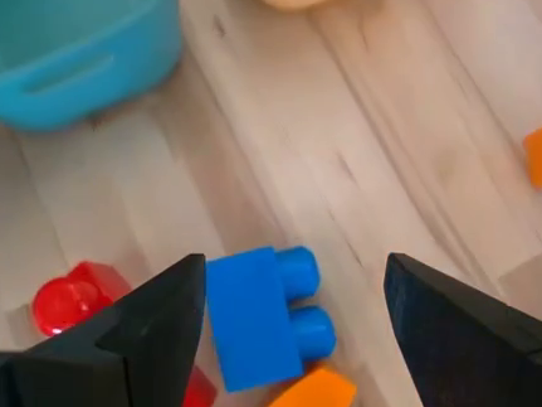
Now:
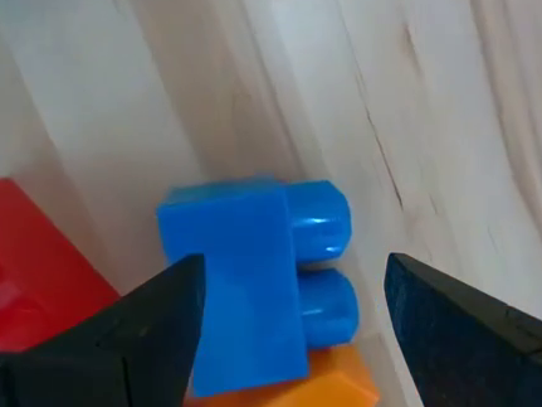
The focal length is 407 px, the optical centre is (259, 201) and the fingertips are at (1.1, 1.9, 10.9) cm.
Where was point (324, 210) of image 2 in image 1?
[300, 263]
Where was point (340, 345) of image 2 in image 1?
[322, 358]
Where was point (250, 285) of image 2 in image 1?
[256, 313]
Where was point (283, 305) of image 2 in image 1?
[279, 326]
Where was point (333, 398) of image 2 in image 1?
[322, 388]
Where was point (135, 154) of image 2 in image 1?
[185, 243]
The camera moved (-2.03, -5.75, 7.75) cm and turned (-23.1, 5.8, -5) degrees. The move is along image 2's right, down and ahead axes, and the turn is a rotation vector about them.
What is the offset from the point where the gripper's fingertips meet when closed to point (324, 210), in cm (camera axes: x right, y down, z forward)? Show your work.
In image 1: (300, 263)
Lens distortion: small
With the camera's turn undone = (300, 263) rotated by (23.1, -5.8, 5) degrees = (260, 98)
Parallax in y = 98 − 210 = -112 px
Pixels from centre = 98 − 201 = -103 px
Depth = (focal length × move down − pixels from centre × move ahead) ÷ parallax = (407 × (-5.75) − (-103) × 7.75) ÷ (-112) = (-2340.25 − (-798.25)) ÷ (-112) = -1542 ÷ (-112) = 13.8 cm
Right of the camera = (x − centre x) × depth ÷ focal length = (324 − 259) × 13.8 ÷ 407 = 2.2 cm
Down from the camera = (y − centre y) × depth ÷ focal length = (210 − 201) × 13.8 ÷ 407 = 0.3 cm
From the fingertips = (right, down, depth) − fingertips = (2.2, 0.3, 13.8) − (1.1, 1.9, 10.9) = (1.1, -1.6, 2.9) cm
Would closing now pinch that exact spot? no
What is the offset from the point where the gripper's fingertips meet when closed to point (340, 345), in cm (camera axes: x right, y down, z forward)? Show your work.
In image 1: (322, 358)
Lens distortion: small
With the camera's turn undone = (322, 358) rotated by (23.1, -5.8, 5) degrees = (271, 189)
Parallax in y = 189 − 345 = -156 px
Pixels from centre = 189 − 201 = -12 px
Depth = (focal length × move down − pixels from centre × move ahead) ÷ parallax = (407 × (-5.75) − (-12) × 7.75) ÷ (-156) = (-2340.25 − (-93)) ÷ (-156) = -2247.25 ÷ (-156) = 14.4 cm
Right of the camera = (x − centre x) × depth ÷ focal length = (340 − 259) × 14.4 ÷ 407 = 2.9 cm
Down from the camera = (y − centre y) × depth ÷ focal length = (345 − 201) × 14.4 ÷ 407 = 5.1 cm
From the fingertips = (right, down, depth) − fingertips = (2.9, 5.1, 14.4) − (1.1, 1.9, 10.9) = (1.8, 3.2, 3.5) cm
Would closing now pinch that exact spot? no
